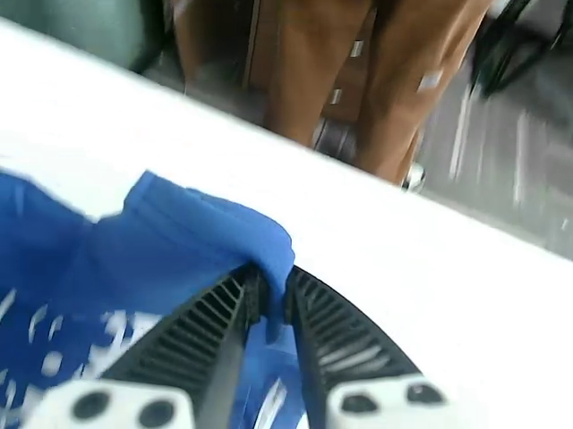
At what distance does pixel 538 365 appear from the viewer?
0.34 metres

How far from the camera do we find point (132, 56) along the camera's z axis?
141.3 centimetres

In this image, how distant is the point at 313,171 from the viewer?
388 mm

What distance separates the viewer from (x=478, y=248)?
0.38 metres

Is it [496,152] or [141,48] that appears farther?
[496,152]

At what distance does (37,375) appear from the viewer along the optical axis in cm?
25.5

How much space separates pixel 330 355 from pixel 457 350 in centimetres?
27.6

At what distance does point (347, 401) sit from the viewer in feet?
0.25

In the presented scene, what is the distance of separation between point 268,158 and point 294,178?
3.2 cm

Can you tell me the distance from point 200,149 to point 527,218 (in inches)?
59.97

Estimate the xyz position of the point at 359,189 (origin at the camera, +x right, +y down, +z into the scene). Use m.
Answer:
(0.061, -0.025, 0.388)

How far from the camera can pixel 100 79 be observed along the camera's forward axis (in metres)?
0.39

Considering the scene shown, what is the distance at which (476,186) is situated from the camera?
5.166ft

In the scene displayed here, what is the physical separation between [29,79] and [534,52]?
1960 millimetres

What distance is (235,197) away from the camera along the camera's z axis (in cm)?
35.8

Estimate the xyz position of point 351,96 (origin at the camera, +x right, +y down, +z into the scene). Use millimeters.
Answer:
(197, -424, 1438)

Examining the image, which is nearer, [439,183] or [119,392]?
[119,392]

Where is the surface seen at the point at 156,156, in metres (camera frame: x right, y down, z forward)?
(-0.125, -0.052, 0.362)

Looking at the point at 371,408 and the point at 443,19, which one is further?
the point at 443,19

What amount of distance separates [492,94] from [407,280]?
1801mm

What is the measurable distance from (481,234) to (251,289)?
1.080ft

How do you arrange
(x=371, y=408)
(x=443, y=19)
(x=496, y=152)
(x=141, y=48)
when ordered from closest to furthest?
(x=371, y=408)
(x=443, y=19)
(x=141, y=48)
(x=496, y=152)

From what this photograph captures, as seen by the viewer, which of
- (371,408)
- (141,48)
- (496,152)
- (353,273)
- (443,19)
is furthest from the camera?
(496,152)
